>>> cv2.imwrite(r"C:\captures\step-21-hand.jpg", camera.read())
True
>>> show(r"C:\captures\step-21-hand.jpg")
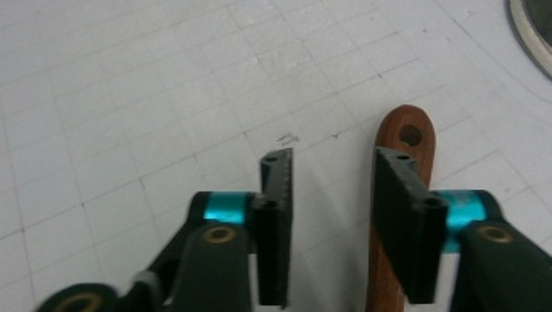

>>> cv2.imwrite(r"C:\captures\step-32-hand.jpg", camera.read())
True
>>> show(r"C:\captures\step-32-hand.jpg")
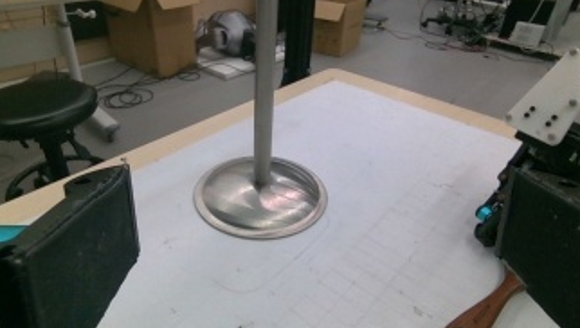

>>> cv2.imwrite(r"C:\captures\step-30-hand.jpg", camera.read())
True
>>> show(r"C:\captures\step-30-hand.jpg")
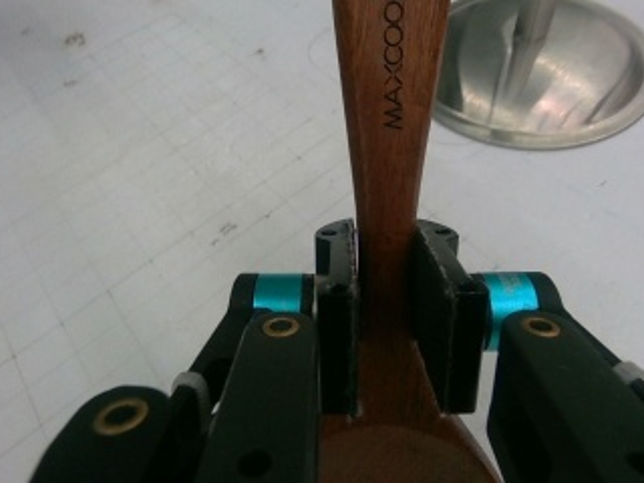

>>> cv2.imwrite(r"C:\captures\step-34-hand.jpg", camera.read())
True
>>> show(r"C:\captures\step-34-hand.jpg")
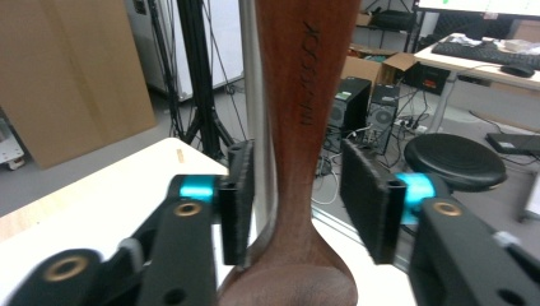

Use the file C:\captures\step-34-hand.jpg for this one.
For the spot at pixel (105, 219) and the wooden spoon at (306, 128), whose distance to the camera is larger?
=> The spot at pixel (105, 219).
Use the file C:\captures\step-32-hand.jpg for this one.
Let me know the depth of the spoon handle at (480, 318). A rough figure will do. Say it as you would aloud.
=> Thirty-one centimetres.
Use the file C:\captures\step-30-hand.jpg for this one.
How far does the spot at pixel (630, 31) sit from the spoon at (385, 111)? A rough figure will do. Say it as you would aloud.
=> Twenty-seven centimetres.
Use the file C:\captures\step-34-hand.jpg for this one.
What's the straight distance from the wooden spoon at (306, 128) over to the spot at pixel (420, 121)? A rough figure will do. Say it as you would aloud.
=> Two hundred twenty centimetres.
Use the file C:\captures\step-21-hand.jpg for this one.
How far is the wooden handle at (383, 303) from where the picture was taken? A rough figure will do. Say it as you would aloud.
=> Eleven centimetres.
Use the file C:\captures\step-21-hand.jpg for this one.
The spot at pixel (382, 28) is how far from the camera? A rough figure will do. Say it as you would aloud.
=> Eighteen centimetres.
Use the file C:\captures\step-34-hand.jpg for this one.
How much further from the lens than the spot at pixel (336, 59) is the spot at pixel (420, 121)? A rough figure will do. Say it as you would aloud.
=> One hundred ninety-two centimetres.
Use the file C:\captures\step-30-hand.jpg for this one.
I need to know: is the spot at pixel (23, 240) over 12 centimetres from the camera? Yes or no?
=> Yes.
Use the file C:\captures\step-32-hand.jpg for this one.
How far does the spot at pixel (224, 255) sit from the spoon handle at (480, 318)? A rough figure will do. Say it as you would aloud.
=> Twenty-two centimetres.
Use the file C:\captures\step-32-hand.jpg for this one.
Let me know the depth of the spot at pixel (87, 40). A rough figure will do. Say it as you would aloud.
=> Two hundred forty-five centimetres.
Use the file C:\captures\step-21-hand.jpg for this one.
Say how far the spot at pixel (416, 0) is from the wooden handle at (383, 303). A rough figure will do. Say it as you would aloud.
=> Sixteen centimetres.
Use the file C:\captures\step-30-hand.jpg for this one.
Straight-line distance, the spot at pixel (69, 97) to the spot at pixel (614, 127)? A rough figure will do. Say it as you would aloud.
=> Thirty-four centimetres.
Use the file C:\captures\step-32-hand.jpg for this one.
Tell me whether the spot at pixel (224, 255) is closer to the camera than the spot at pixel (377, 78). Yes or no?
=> Yes.
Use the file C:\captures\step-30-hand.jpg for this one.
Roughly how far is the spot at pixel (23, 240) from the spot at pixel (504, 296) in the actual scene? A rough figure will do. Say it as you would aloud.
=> Twenty-five centimetres.
